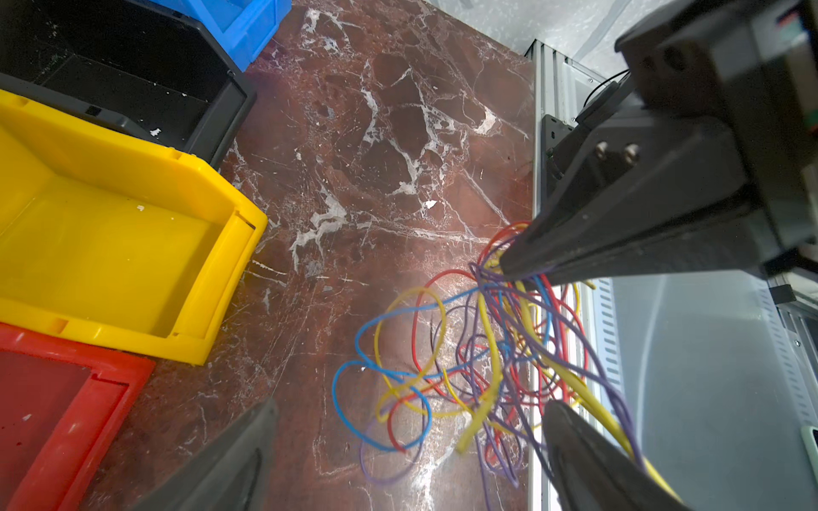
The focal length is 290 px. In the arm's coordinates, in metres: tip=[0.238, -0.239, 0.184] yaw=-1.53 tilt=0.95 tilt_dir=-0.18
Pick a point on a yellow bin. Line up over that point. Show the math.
Yellow bin: at (129, 233)
Going straight down, the gripper lands at: (348, 407)
Error right in the image ≈ -0.193 m
Error up in the image ≈ 0.123 m
Image right, in the arm's axes = (cos(yaw), sin(yaw)) = (cos(-1.53), sin(-1.53)) = (0.041, -0.999)
Image up, in the arm's axes = (-sin(yaw), cos(yaw)) = (0.999, 0.041)
Move = error right · image right + error up · image up = -0.193 · (0.041, -0.999) + 0.123 · (0.999, 0.041) = (0.115, 0.198) m
Target = tip + move = (0.238, -0.239) + (0.115, 0.198) = (0.353, -0.041) m
Length of the move = √(0.115² + 0.198²) = 0.229 m
Lined up before moving (within 0.02 m)? 0.229 ≥ 0.02, so no
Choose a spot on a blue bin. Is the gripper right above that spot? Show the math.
Blue bin: at (243, 22)
Going straight down, the gripper lands at: (348, 407)
Error right in the image ≈ -0.143 m
Error up in the image ≈ 0.330 m
Image right, in the arm's axes = (cos(yaw), sin(yaw)) = (cos(-1.53), sin(-1.53)) = (0.041, -0.999)
Image up, in the arm's axes = (-sin(yaw), cos(yaw)) = (0.999, 0.041)
Move = error right · image right + error up · image up = -0.143 · (0.041, -0.999) + 0.330 · (0.999, 0.041) = (0.324, 0.156) m
Target = tip + move = (0.238, -0.239) + (0.324, 0.156) = (0.562, -0.083) m
Length of the move = √(0.324² + 0.156²) = 0.360 m
Lined up (within 0.02 m)? 0.360 ≥ 0.02, so no
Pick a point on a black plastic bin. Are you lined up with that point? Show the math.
Black plastic bin: at (123, 62)
Going straight down, the gripper lands at: (348, 407)
Error right in the image ≈ -0.246 m
Error up in the image ≈ 0.285 m
Image right, in the arm's axes = (cos(yaw), sin(yaw)) = (cos(-1.53), sin(-1.53)) = (0.041, -0.999)
Image up, in the arm's axes = (-sin(yaw), cos(yaw)) = (0.999, 0.041)
Move = error right · image right + error up · image up = -0.246 · (0.041, -0.999) + 0.285 · (0.999, 0.041) = (0.275, 0.257) m
Target = tip + move = (0.238, -0.239) + (0.275, 0.257) = (0.513, 0.018) m
Length of the move = √(0.275² + 0.257²) = 0.376 m
Lined up (within 0.02 m)? 0.376 ≥ 0.02, so no
